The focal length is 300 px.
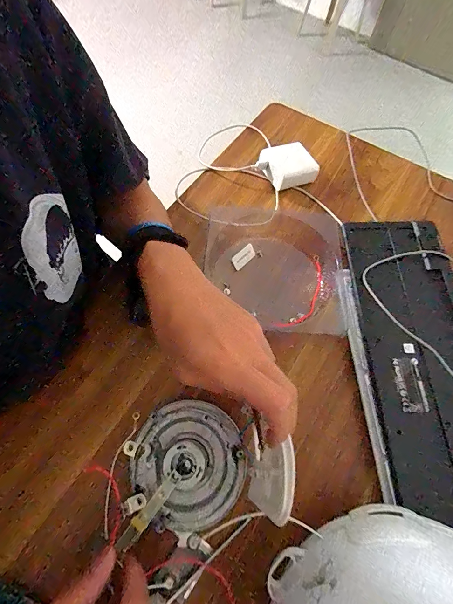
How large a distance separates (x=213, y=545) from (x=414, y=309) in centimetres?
32.3

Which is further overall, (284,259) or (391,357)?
(284,259)

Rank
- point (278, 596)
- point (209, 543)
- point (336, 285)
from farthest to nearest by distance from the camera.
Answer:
point (336, 285), point (209, 543), point (278, 596)

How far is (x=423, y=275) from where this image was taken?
373 mm

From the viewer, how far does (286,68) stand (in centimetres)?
46.7

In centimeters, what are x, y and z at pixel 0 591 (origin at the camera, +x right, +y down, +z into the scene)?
(-19.6, 25.0, 26.2)

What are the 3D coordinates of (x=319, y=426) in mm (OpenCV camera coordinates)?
(101, 135, 329)

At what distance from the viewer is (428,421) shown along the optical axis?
1.021ft

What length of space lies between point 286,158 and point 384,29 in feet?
0.674

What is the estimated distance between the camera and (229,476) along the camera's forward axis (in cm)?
28.4

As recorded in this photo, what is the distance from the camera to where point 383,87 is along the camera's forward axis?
0.408 m

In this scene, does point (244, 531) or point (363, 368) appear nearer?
point (244, 531)

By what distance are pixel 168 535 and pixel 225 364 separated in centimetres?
19.0

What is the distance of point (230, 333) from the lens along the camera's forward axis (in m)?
0.226

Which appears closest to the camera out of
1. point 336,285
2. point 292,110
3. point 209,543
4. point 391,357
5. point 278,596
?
point 278,596

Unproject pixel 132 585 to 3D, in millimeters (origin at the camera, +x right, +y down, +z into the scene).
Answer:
(-61, 183, 197)

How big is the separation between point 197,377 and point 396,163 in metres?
0.480

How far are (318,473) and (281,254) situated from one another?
10.24 inches

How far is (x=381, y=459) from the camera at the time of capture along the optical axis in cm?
30.4

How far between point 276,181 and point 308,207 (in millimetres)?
64

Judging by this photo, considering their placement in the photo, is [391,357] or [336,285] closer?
[391,357]

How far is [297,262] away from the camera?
1.322 feet

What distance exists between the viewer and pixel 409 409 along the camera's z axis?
0.318m
